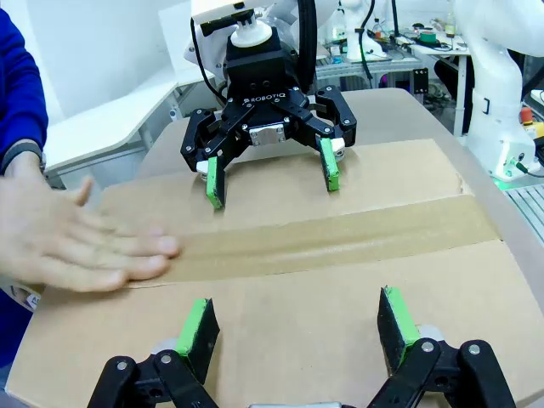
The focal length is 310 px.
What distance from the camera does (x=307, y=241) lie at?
20.2 centimetres

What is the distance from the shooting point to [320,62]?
146.8 cm

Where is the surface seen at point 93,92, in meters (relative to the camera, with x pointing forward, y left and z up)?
(1.536, 1.069, 0.696)

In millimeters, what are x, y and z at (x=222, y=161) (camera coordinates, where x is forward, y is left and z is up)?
(258, 42, 40)

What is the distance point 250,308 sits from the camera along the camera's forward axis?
159mm

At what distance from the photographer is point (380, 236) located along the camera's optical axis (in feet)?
0.63

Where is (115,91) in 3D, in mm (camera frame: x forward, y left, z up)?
(1753, 1034, 774)

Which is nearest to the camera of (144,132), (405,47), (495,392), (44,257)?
(495,392)

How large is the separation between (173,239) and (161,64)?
2665 mm

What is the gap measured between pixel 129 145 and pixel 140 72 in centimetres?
139.0

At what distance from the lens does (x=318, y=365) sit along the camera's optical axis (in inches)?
4.98

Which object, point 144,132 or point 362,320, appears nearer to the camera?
point 362,320

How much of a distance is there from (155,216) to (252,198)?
0.09m

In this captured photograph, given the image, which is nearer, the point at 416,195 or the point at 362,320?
the point at 362,320

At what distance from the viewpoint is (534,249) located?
256 mm

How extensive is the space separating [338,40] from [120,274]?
1910 mm

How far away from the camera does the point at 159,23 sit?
2331mm

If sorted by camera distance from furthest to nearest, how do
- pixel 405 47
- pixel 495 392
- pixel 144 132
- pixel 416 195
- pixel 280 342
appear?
1. pixel 405 47
2. pixel 144 132
3. pixel 416 195
4. pixel 280 342
5. pixel 495 392

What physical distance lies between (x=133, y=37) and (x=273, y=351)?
2.52 meters

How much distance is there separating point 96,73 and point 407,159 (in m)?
1.94

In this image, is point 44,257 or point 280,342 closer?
point 280,342

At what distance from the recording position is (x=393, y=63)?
4.360ft

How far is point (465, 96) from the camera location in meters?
1.54
